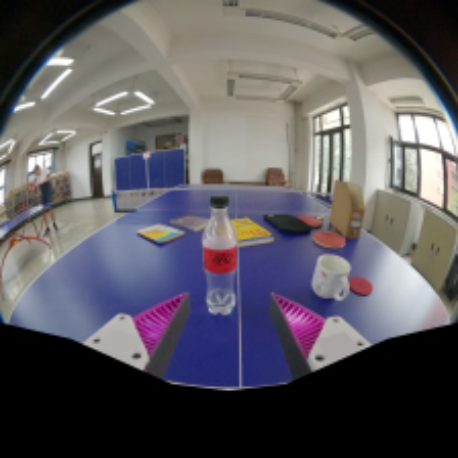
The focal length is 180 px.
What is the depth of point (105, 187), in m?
6.238
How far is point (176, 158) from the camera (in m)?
5.804
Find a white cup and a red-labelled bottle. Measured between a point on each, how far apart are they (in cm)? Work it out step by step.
White cup: at (330, 281), depth ~ 34.6 cm
Red-labelled bottle: at (217, 240), depth ~ 28.7 cm
Gap in the image plane ~ 26.7 cm
Depth gap = 34.6 - 28.7 = 5.9 cm
Straight-line distance = sqrt(gap in the image plane**2 + depth gap**2) = sqrt(26.7**2 + 5.9**2) = 27.3 cm
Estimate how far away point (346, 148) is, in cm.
344.0
